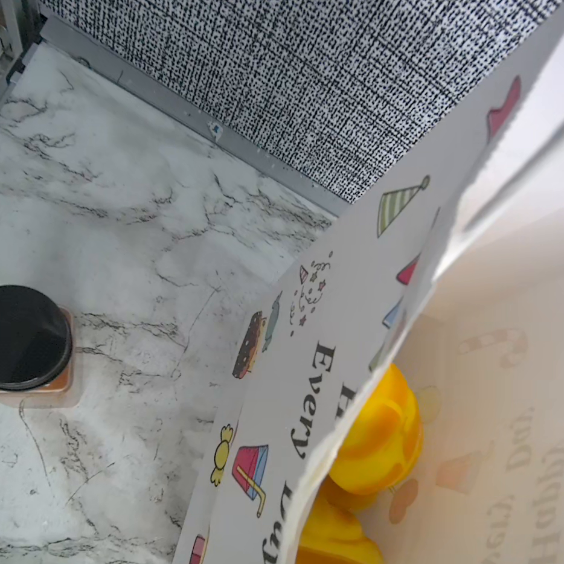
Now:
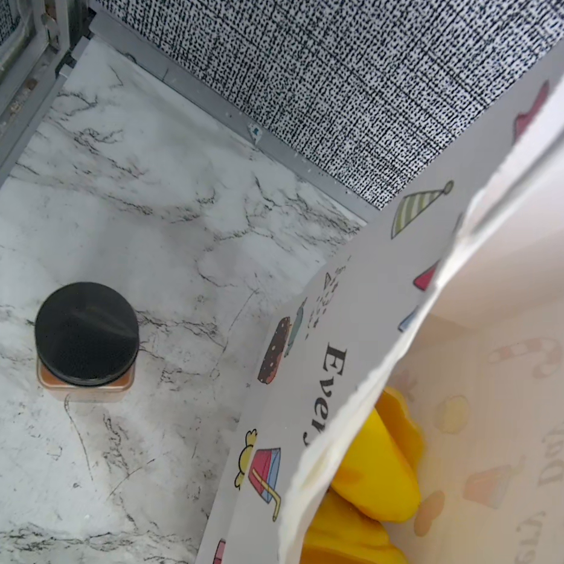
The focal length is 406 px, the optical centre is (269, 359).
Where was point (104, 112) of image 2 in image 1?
[55, 116]
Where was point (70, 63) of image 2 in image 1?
[20, 69]
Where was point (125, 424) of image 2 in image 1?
[83, 428]
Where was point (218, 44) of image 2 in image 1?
[171, 43]
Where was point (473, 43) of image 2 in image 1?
[421, 25]
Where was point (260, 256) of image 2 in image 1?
[221, 254]
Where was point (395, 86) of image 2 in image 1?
[350, 74]
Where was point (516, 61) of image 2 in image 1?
[466, 41]
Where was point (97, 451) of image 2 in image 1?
[54, 457]
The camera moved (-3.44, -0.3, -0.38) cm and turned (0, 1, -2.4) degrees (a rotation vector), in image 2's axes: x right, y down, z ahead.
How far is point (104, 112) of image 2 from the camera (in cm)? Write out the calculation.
In image 1: (55, 116)
Lens distortion: small, but non-square pixels can throw off triangulation
Estimated depth ~ 30.2 cm
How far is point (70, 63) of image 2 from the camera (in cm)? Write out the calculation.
In image 1: (20, 69)
Lens distortion: small, but non-square pixels can throw off triangulation
Estimated depth ~ 30.7 cm
